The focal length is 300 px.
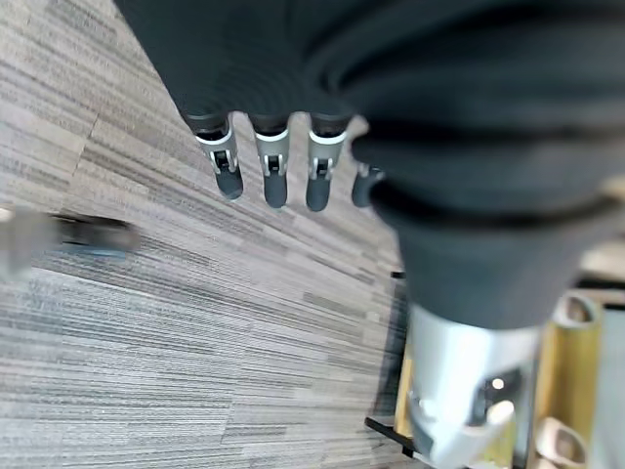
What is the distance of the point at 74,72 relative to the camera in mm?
498

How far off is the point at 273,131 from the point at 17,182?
0.55m

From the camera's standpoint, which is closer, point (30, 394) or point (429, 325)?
point (429, 325)

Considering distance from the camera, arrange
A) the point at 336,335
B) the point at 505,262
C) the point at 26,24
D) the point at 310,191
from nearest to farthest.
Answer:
the point at 505,262, the point at 310,191, the point at 26,24, the point at 336,335

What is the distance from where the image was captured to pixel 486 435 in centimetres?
10.5

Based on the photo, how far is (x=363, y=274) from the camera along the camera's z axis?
1.01 metres

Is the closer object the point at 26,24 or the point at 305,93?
the point at 305,93

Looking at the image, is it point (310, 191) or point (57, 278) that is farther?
point (57, 278)

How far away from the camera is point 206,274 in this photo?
66.3cm

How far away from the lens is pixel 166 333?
615 mm

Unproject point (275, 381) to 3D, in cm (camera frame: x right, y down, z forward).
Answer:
(-11.0, 33.3, 79.9)

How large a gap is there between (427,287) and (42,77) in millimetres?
669

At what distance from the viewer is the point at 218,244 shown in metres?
0.68

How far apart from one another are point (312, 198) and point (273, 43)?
0.10 metres

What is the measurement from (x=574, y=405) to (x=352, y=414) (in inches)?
24.69

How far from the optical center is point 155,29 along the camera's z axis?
0.06 metres

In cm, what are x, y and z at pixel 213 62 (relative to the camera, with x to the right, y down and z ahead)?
(-2.4, -4.4, 7.0)

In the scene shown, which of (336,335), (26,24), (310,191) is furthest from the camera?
(336,335)

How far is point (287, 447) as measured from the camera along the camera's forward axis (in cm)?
83.2

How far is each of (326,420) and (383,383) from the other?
11.13 inches

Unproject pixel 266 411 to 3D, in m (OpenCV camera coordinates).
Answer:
(-0.132, 0.402, 0.781)

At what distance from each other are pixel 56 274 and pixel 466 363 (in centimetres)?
62.3

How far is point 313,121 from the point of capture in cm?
10.8
